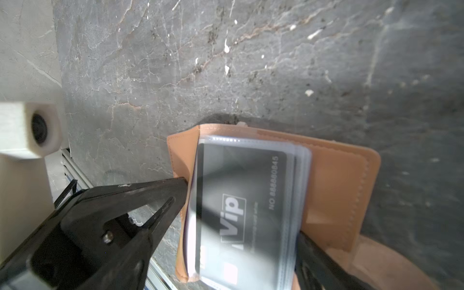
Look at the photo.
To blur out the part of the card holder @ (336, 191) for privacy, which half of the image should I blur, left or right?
right
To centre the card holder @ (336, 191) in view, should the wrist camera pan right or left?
right
